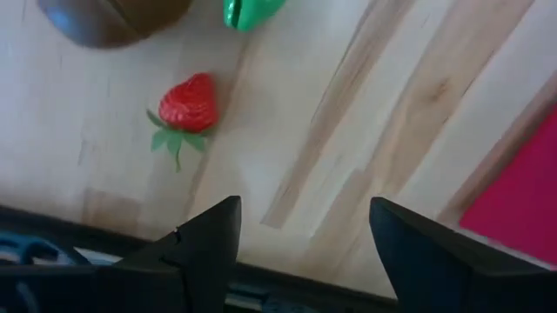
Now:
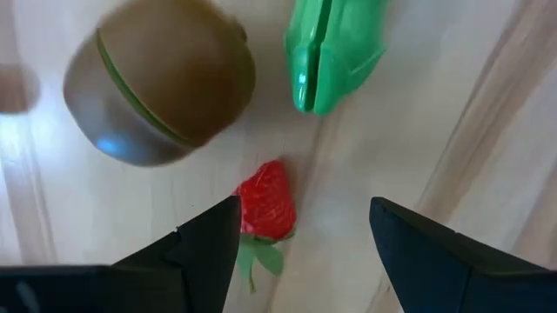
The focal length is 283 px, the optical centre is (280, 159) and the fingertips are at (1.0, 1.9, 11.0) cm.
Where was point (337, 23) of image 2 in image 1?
out of view
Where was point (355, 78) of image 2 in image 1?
[270, 5]
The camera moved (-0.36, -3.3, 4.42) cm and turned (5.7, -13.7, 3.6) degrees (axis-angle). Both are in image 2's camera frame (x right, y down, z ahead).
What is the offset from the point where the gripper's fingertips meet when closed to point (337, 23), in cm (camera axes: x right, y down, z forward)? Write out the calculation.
In image 1: out of view, so can't triangulate
Depth by eye ≈ 9.5 cm
Right of the camera = (x - centre x) · depth / focal length = (337 - 280) · 9.5 / 283 = 1.9 cm
Down from the camera = (y - centre y) · depth / focal length = (23 - 159) · 9.5 / 283 = -4.6 cm
Offset = (right, down, depth) - fingertips = (1.9, -4.6, 9.5) - (1.0, 1.9, 11.0) = (0.9, -6.5, -1.5) cm
If I closed now, would that point be between the fingertips? no
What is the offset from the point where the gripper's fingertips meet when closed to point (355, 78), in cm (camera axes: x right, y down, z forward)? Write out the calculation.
In image 1: (270, 5)
Lens distortion: small
With the camera's turn undone = (270, 5) rotated by (-5.7, 13.7, -3.6) degrees = (329, 36)
Disparity in y = 36 - 78 = -42 px
Pixels from centre = 36 - 159 = -123 px
Depth = (focal length · move down - pixels from centre · move ahead) / disparity = (283 · (-3.3) - (-123) · 4.42) / (-42) = (-933.9 - (-543.66)) / (-42) = -390.24 / (-42) = 9.3 cm
Right of the camera = (x - centre x) · depth / focal length = (355 - 280) · 9.3 / 283 = 2.5 cm
Down from the camera = (y - centre y) · depth / focal length = (78 - 159) · 9.3 / 283 = -2.7 cm
Offset = (right, down, depth) - fingertips = (2.5, -2.7, 9.3) - (1.0, 1.9, 11.0) = (1.5, -4.6, -1.7) cm
If I closed now, would that point be between the fingertips? no
